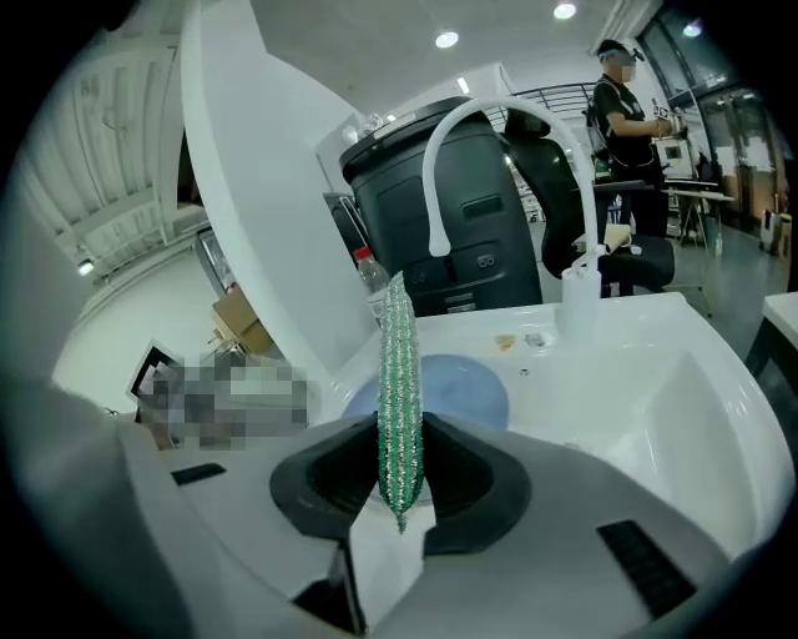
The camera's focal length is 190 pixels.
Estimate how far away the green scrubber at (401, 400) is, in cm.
9.7
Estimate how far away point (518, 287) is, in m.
0.554
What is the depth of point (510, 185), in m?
0.435
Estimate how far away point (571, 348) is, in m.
0.232
